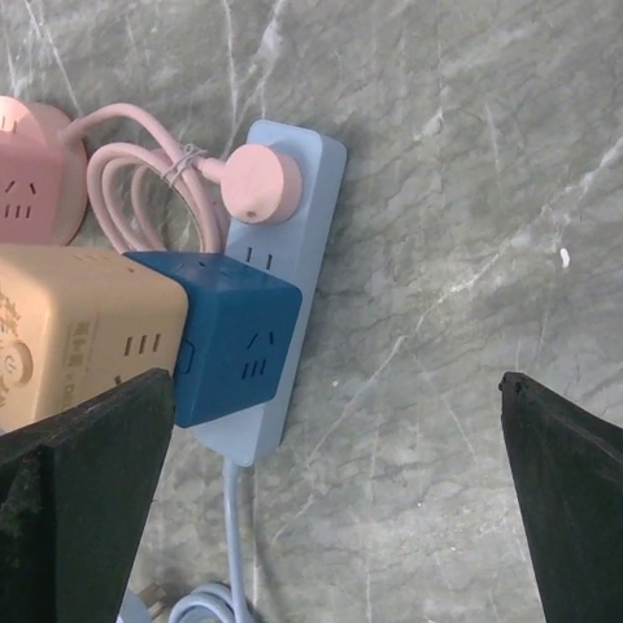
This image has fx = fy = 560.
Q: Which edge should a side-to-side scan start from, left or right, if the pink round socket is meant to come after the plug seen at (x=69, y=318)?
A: Left
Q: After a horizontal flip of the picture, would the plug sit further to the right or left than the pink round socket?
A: Right
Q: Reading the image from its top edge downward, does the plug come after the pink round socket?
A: Yes
